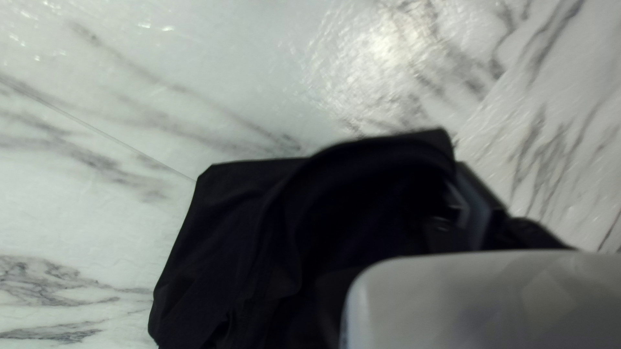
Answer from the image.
camera depth of pixel (x=543, y=60) (cm) = 26
closer one (pixel (x=589, y=262), pixel (x=72, y=251)) = pixel (x=589, y=262)
nearer of pixel (x=285, y=58) and pixel (x=547, y=167) = pixel (x=285, y=58)
d(pixel (x=589, y=262), pixel (x=543, y=60)) (cm) = 25
depth to pixel (x=274, y=159) (cm) = 23
camera range to pixel (x=138, y=282) (cm) = 24
distance from pixel (x=138, y=282) to pixel (x=274, y=159) (cm) = 13
